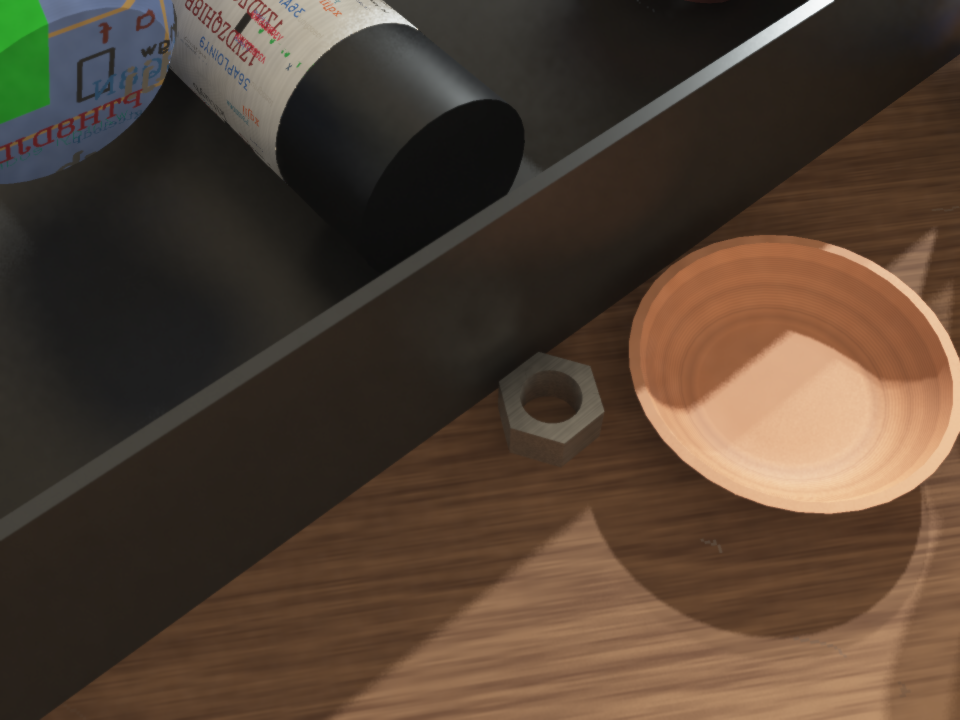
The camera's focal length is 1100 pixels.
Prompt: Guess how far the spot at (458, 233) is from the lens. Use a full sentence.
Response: The distance between the lens and the spot at (458, 233) is 9.7 inches.

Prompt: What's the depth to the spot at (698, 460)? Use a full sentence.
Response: The spot at (698, 460) appears at a camera distance of 11.0 inches.

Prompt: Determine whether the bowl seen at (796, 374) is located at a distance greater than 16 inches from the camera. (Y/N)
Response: N

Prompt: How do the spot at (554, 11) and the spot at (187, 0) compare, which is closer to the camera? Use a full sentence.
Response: Comparing the spot at (554, 11) and the spot at (187, 0), the smaller distance from the camera belongs to the spot at (187, 0).

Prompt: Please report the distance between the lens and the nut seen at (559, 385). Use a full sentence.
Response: From the viewpoint of this photo, the nut seen at (559, 385) is 12.0 inches away.

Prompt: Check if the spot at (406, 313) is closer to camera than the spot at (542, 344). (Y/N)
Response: Y

